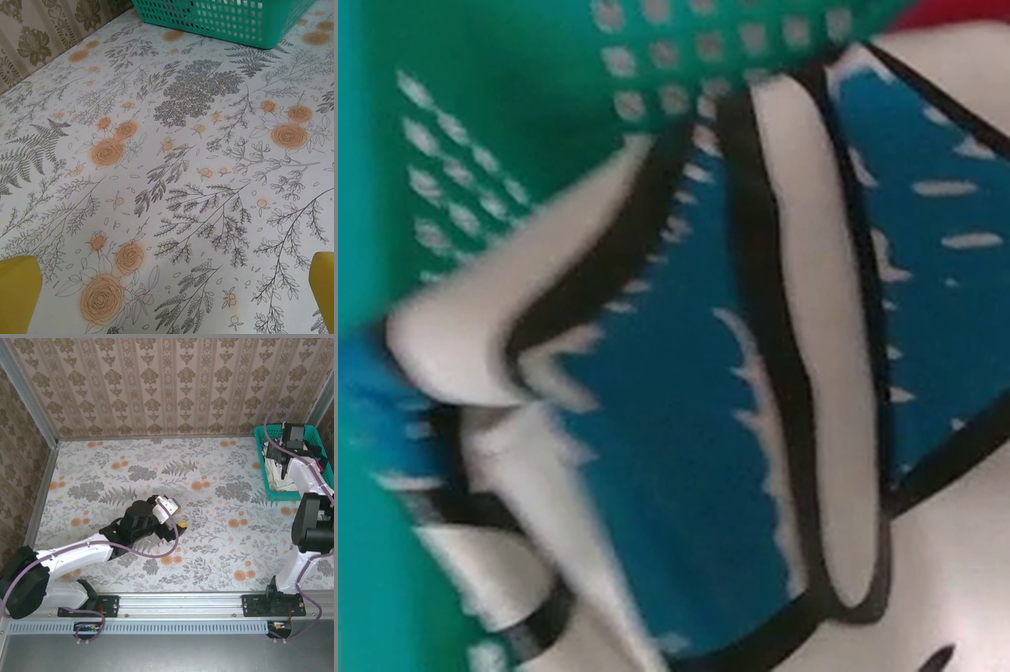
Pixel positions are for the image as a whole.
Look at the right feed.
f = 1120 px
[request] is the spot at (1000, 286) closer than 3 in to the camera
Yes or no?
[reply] No.
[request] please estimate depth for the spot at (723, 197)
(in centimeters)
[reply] 16.8
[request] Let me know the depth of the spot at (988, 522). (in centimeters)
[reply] 17.4
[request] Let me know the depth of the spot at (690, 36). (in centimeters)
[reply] 26.3
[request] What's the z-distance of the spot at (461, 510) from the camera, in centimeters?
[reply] 17.1
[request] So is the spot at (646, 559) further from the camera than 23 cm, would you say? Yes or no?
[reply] No.
